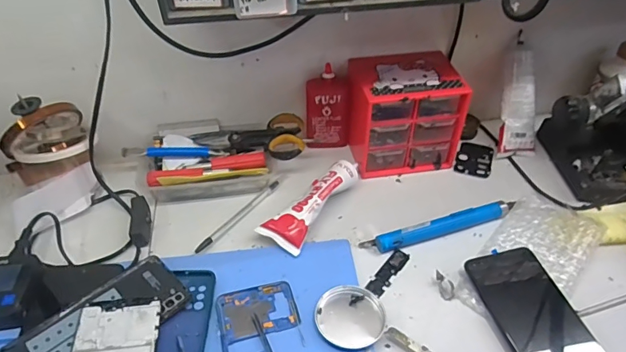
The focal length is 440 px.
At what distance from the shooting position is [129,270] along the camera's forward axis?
1.459 feet

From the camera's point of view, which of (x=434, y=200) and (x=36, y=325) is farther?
(x=434, y=200)

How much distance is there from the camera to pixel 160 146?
573 millimetres

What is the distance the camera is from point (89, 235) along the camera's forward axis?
0.505 meters

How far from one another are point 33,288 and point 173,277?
128mm

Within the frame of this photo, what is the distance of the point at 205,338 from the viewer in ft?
1.317

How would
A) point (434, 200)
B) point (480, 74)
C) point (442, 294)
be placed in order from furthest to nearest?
point (480, 74)
point (434, 200)
point (442, 294)

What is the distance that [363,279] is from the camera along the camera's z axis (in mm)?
457

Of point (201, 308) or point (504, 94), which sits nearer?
point (201, 308)

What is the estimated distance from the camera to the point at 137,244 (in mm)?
479

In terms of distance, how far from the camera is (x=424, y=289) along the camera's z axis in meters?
0.451

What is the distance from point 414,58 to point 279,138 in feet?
0.649

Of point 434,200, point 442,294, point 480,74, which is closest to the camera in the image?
point 442,294

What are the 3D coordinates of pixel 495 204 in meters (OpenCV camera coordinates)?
(0.210, 0.033, 0.510)

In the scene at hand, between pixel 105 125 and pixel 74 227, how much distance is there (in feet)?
0.428

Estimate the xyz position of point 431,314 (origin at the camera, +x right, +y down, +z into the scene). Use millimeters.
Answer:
(115, 135, 433)

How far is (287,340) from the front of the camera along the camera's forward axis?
1.313 feet

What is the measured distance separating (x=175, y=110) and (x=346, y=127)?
22.6 centimetres

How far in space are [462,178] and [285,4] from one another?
0.330 m

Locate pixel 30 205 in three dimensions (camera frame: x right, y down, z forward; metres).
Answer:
(-0.318, 0.033, 0.498)

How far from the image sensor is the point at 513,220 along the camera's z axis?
0.502m

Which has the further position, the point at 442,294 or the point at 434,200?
the point at 434,200

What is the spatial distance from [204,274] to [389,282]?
0.622ft
